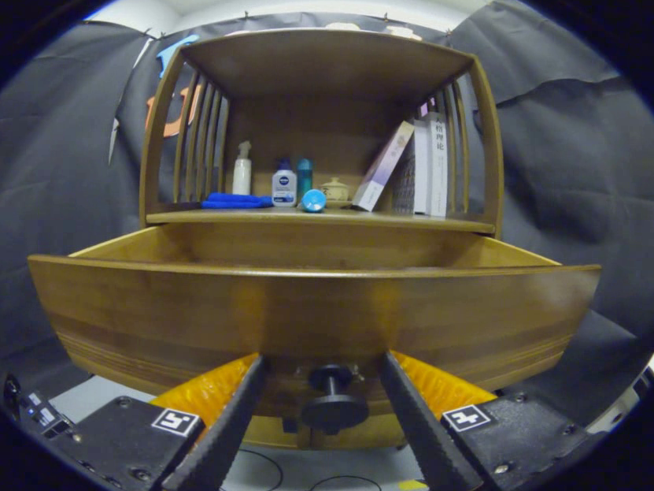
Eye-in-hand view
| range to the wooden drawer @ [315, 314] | 13.0 cm. |
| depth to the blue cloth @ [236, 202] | 50.7 cm. |
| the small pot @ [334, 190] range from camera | 57.6 cm. |
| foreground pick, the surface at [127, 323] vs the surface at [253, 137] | The surface at [127, 323]. |
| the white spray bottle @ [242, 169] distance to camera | 59.3 cm. |
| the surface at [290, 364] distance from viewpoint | 13.9 cm. |
